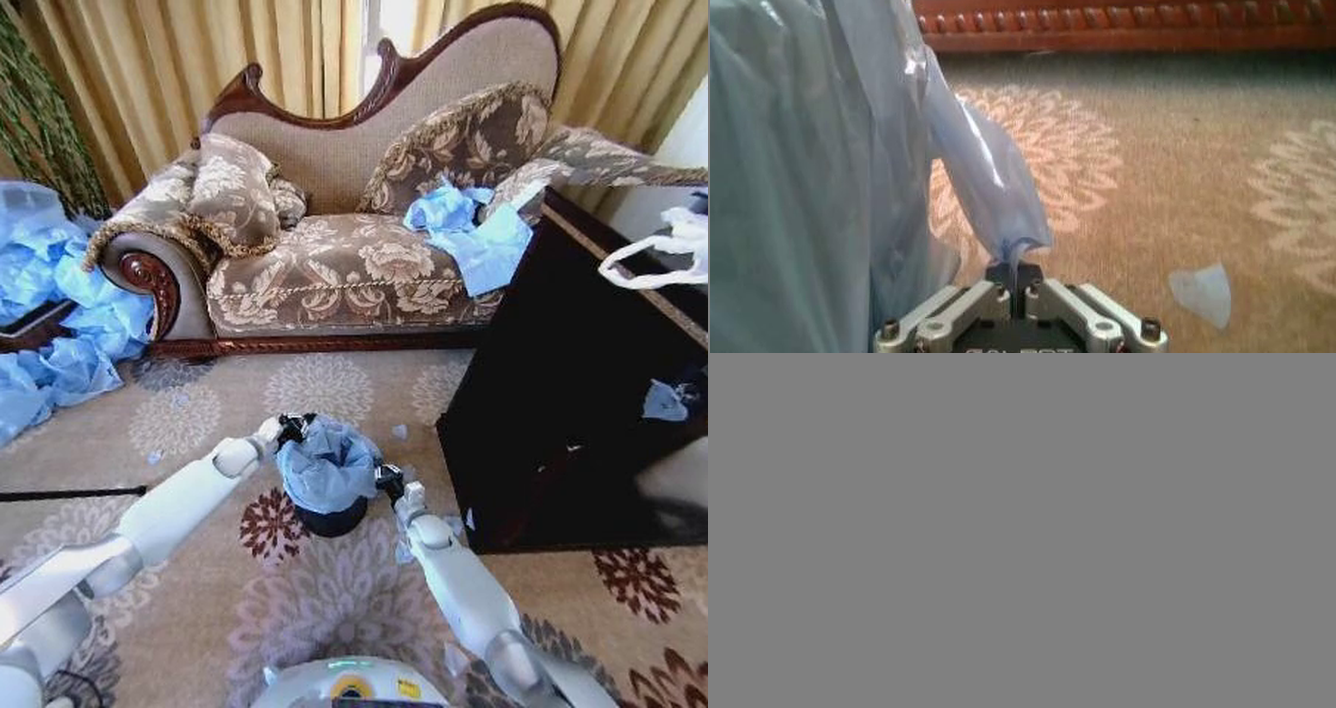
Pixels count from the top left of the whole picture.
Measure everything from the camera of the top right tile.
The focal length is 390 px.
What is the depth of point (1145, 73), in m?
0.757
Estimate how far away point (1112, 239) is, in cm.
43.8
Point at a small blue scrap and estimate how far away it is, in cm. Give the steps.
Pixel: (1201, 290)
Edge pixels: (1178, 302), (1230, 294)
Apparent size = sqrt((1230 - 1178)**2 + (302 - 294)**2) = 53 px
Real size ~ 5.0 cm
Depth = focal length * real size / apparent size = 390 * 5.0 / 53 = 36.8 cm
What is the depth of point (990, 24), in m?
0.705
